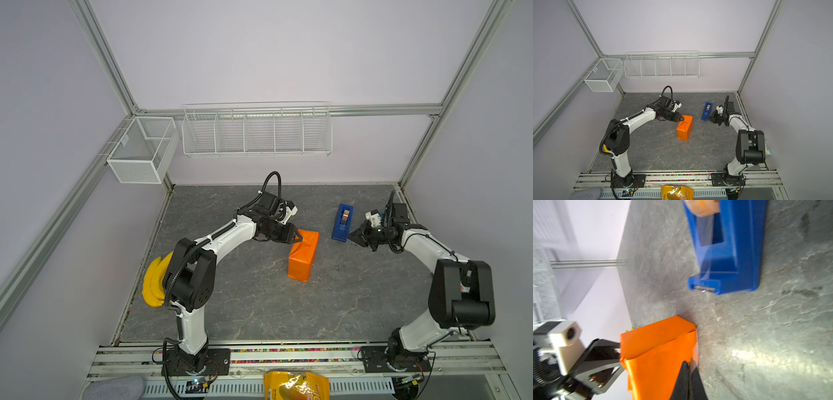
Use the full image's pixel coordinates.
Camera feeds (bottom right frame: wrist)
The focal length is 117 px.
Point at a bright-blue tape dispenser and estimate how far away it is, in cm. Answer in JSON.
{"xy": [736, 254], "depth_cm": 10.3}
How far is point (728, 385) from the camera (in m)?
0.21
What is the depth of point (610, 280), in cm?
76.7
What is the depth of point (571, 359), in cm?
21.2
